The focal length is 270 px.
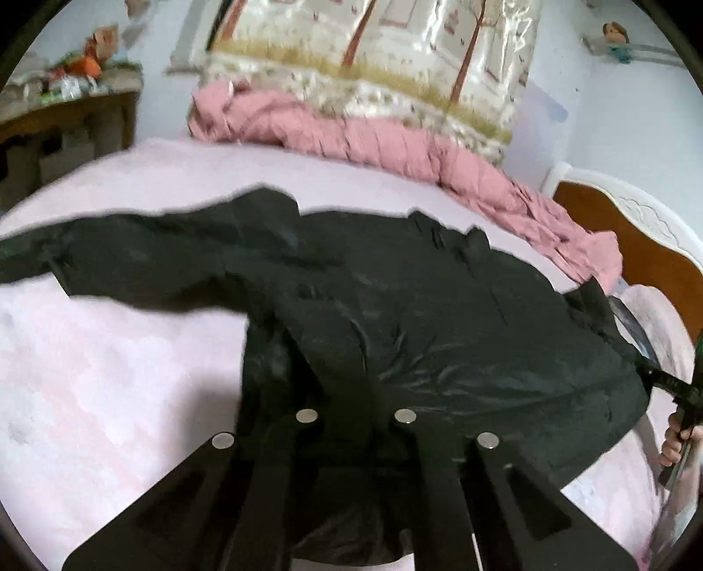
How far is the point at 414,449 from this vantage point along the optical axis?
68mm

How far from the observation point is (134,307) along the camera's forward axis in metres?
0.162

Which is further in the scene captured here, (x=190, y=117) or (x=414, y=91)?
(x=414, y=91)

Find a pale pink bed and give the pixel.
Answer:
(109,374)

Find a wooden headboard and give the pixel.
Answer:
(636, 245)

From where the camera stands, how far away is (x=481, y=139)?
107.6 cm

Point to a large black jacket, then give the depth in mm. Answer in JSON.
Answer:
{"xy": [395, 316], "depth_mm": 236}

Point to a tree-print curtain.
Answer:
(374, 52)

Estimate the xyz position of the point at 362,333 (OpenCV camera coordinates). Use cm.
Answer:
(1.0, 3.1, 20.4)

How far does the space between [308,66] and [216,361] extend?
124.1 centimetres

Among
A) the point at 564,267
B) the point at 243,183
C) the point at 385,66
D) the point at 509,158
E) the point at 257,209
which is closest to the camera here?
the point at 257,209

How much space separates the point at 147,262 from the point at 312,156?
740 mm

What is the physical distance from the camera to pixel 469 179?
33.94 inches

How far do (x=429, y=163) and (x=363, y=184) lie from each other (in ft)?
1.449

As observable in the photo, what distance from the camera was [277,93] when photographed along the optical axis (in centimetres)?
74.1

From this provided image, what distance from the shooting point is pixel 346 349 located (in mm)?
177

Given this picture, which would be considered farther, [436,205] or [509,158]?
[509,158]

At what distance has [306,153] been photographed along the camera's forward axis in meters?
0.792

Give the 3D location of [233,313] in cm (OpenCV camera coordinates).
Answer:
(-8.9, 1.6, 19.5)

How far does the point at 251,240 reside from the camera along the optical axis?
0.790 ft

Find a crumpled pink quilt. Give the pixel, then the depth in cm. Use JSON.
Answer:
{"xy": [395, 145], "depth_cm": 85.1}

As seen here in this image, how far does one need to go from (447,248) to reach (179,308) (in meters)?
0.370
